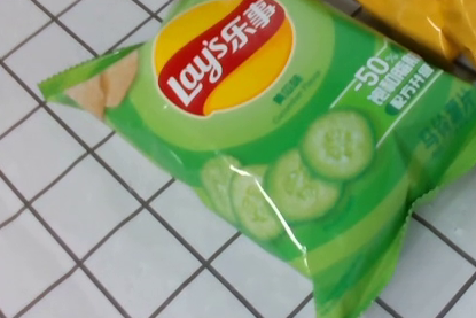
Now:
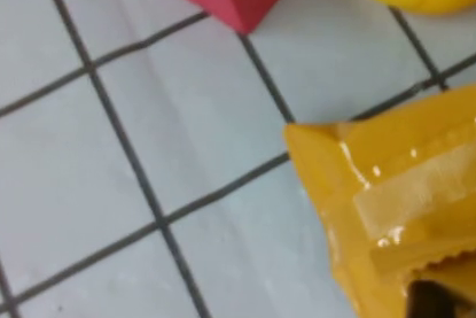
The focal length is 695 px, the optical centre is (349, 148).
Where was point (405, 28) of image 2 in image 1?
out of view
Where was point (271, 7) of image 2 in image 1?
out of view
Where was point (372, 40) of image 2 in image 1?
out of view
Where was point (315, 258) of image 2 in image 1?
hidden
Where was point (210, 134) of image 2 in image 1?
hidden
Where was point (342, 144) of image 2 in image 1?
out of view
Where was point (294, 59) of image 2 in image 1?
out of view
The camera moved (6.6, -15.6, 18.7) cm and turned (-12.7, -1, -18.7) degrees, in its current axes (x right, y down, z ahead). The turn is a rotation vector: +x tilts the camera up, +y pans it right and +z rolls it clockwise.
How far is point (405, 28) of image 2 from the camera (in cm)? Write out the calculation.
In image 1: out of view, so can't triangulate
Depth ≈ 19.4 cm
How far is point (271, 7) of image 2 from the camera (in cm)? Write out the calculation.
In image 1: out of view, so can't triangulate
Depth ≈ 19.7 cm
